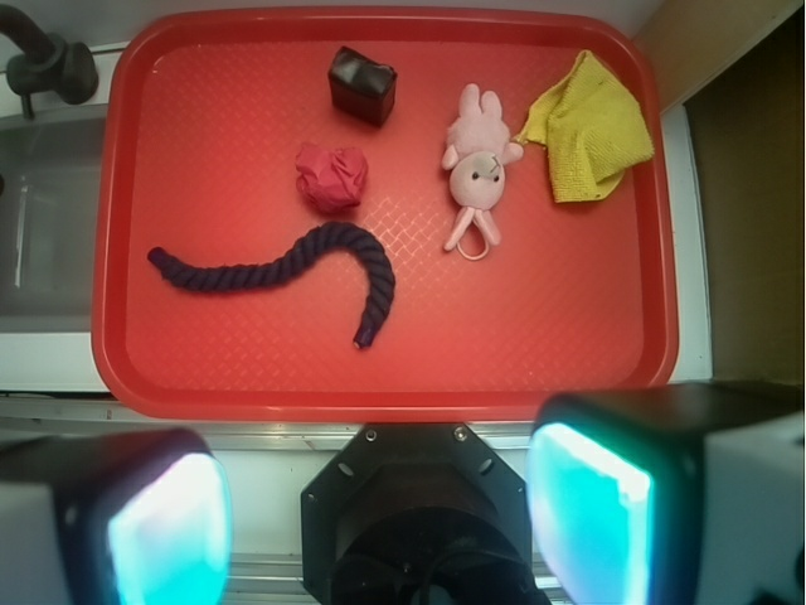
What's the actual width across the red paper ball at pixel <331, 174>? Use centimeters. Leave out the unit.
4.4
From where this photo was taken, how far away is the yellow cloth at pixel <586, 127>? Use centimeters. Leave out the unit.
27.0
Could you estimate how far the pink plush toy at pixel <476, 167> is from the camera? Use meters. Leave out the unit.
0.262
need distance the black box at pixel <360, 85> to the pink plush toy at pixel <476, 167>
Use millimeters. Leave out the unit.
89
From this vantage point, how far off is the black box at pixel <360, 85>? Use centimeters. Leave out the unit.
25.4
